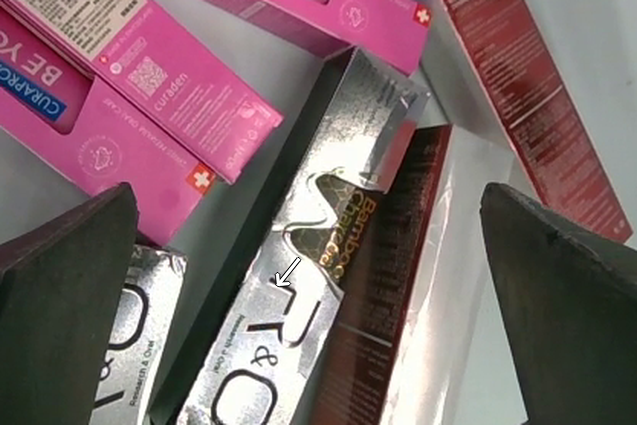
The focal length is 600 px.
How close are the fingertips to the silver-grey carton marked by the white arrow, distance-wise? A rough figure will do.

The separation between the fingertips and the silver-grey carton marked by the white arrow measures 11 centimeters.

